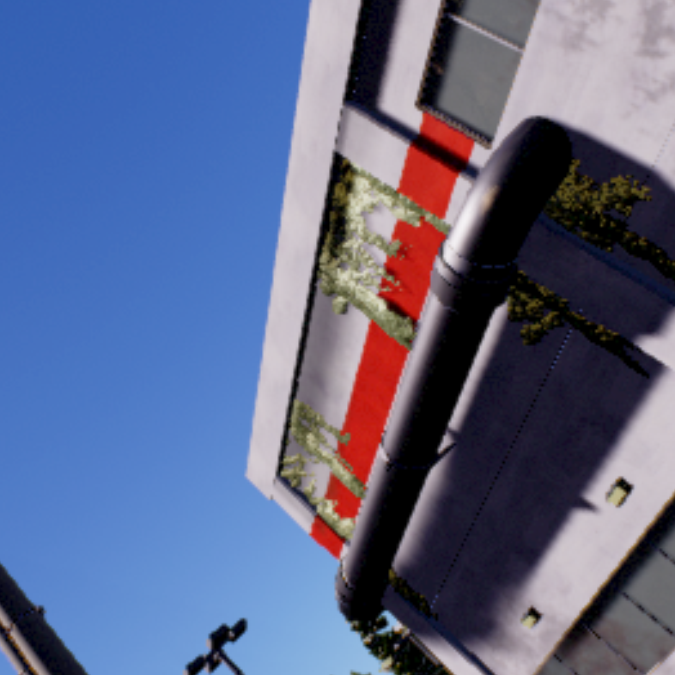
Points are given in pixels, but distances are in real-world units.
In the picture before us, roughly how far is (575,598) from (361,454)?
5.28 meters

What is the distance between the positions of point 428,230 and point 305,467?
28.3 feet

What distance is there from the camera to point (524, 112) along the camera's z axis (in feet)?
38.9

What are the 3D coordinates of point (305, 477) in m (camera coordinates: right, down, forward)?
(-0.85, 3.50, 20.97)

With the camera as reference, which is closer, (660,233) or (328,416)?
(660,233)

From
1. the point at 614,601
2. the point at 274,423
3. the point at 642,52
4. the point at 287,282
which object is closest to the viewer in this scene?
the point at 642,52

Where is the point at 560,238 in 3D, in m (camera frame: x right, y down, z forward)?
(3.20, -1.47, 12.16)

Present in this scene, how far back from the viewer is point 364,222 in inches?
595

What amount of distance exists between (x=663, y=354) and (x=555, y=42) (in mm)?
4540

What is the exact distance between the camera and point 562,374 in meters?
13.6

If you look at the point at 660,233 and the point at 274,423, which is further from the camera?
the point at 274,423

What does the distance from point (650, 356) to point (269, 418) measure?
33.8 ft

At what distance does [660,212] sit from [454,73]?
12.0ft

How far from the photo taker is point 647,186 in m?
11.1

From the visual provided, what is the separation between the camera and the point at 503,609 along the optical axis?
694 inches

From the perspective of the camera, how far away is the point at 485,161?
12685 mm

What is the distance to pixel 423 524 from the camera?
59.9 feet

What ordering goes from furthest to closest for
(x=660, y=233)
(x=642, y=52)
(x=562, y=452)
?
1. (x=562, y=452)
2. (x=660, y=233)
3. (x=642, y=52)

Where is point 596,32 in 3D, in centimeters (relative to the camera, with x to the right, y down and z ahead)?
(326, -390, 1061)

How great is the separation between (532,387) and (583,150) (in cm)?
434

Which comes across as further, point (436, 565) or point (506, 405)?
point (436, 565)

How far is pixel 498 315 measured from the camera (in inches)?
550

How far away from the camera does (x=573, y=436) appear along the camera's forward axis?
14.1 m
